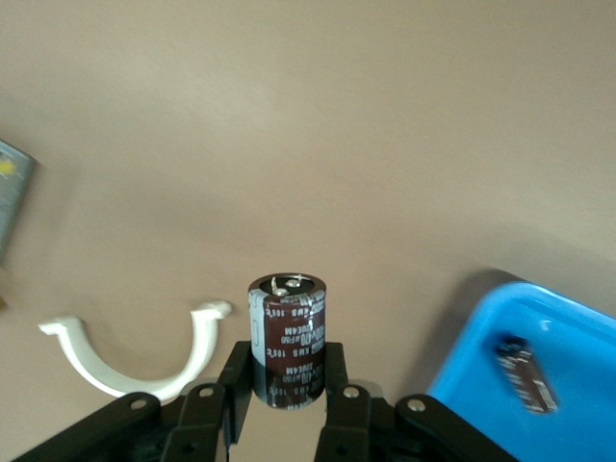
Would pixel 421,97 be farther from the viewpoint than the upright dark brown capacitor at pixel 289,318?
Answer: yes
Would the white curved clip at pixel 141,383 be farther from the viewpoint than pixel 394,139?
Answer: yes
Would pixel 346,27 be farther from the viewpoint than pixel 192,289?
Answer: no
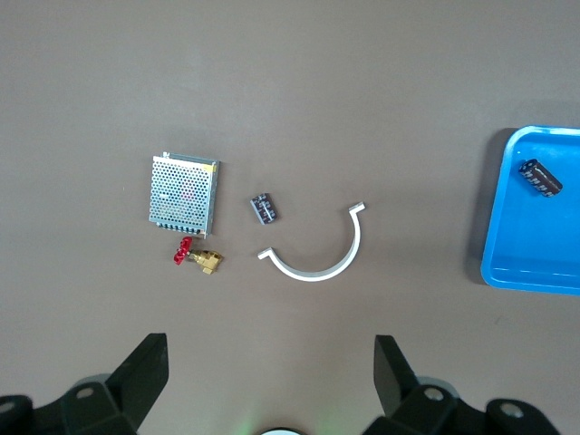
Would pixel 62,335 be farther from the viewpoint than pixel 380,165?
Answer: yes
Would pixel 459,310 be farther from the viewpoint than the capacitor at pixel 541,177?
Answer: yes
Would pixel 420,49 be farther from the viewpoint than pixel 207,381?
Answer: no
